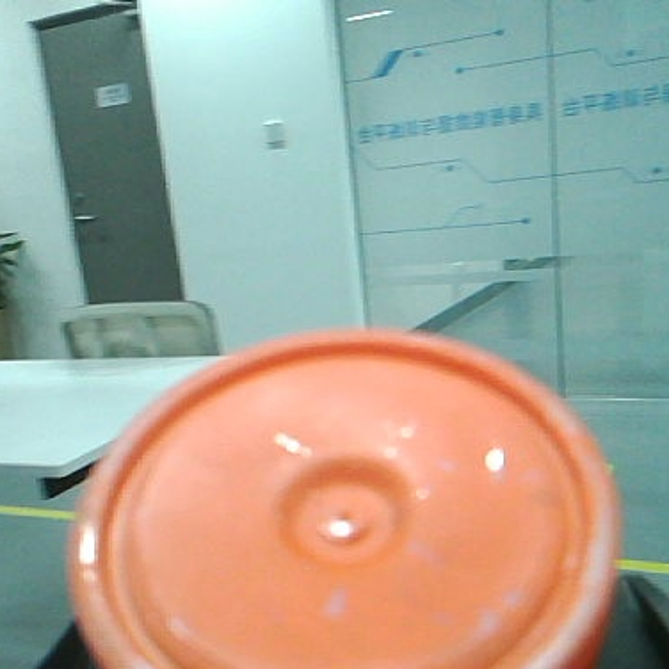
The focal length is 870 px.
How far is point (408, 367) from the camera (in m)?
0.090
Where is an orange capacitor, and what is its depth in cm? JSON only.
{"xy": [346, 570], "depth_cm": 7.7}
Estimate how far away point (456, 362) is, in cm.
9.0
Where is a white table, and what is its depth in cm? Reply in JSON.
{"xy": [59, 415], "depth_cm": 164.3}
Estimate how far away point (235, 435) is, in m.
0.087
